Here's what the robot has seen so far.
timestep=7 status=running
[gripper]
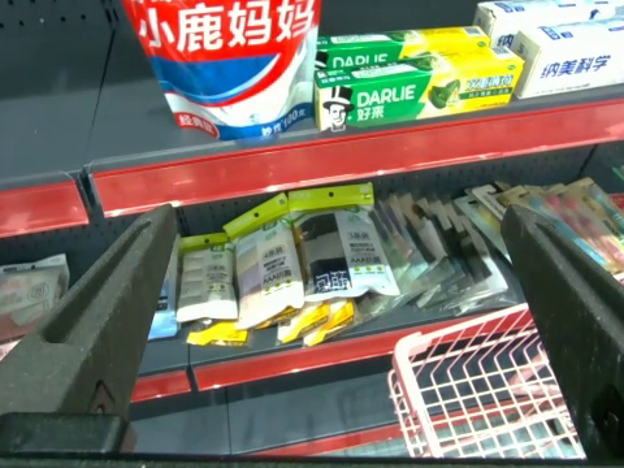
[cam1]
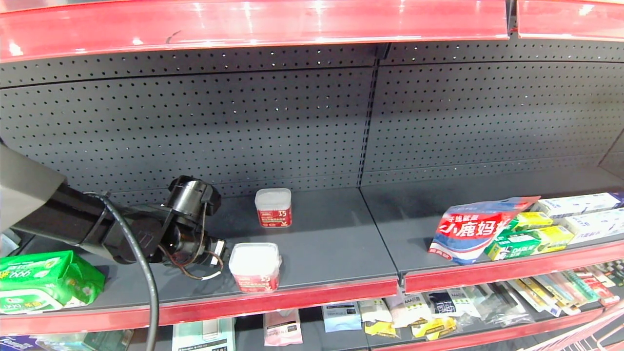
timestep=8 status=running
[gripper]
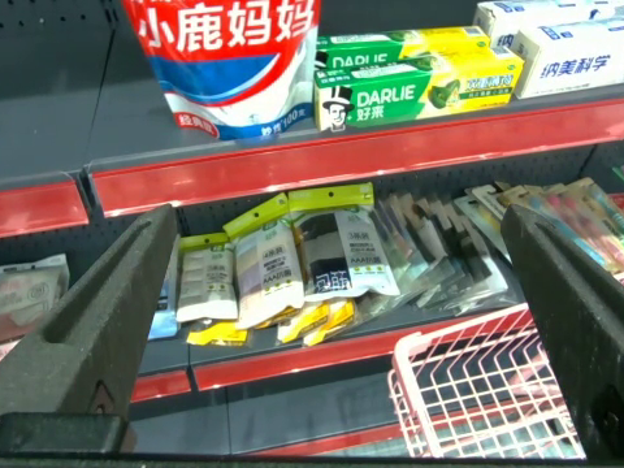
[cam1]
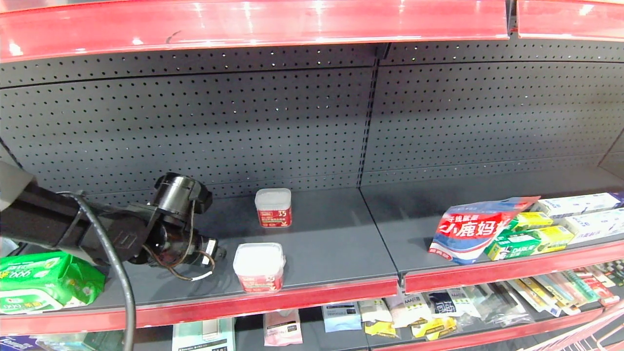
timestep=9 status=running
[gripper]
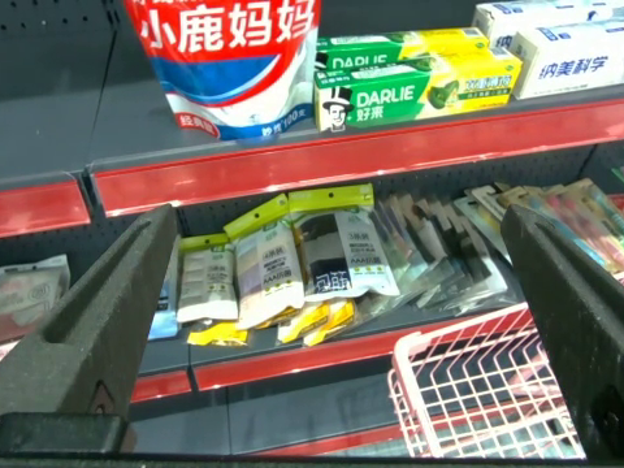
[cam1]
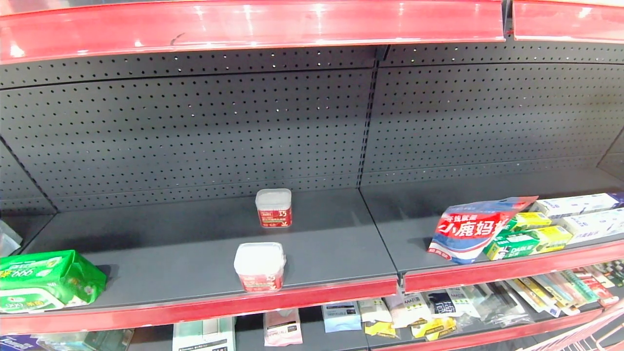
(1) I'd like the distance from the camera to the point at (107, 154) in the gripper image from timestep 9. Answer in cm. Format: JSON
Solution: {"answer_cm": 36}
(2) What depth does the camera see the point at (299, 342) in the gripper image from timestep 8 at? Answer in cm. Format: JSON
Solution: {"answer_cm": 66}
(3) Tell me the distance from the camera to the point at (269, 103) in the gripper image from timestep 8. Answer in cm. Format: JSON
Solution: {"answer_cm": 34}
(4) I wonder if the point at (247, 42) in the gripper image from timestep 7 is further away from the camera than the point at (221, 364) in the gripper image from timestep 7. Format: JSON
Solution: {"answer": false}
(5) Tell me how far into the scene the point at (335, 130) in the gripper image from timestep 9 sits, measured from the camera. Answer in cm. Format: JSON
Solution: {"answer_cm": 37}
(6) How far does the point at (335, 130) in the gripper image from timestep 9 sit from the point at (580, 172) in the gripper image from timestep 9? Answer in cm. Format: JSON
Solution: {"answer_cm": 75}
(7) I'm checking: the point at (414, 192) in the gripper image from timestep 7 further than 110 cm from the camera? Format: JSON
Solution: {"answer": false}
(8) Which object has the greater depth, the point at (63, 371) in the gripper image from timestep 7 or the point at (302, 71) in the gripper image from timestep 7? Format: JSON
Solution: {"answer": "point at (302, 71) in the gripper image from timestep 7"}
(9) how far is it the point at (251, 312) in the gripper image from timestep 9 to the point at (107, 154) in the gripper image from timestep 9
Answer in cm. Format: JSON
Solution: {"answer_cm": 36}
